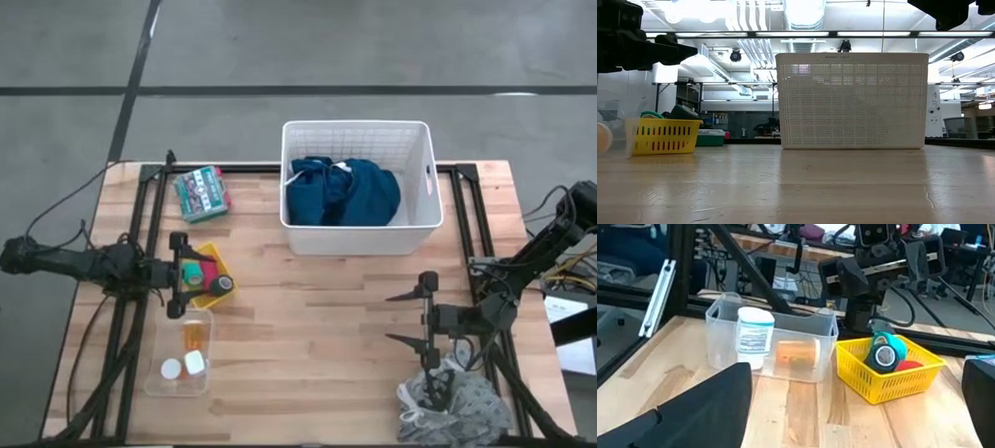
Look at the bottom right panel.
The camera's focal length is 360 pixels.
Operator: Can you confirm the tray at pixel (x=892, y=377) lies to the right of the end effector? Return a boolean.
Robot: true
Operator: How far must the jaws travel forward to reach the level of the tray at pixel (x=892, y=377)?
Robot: Something like 34.6 cm.
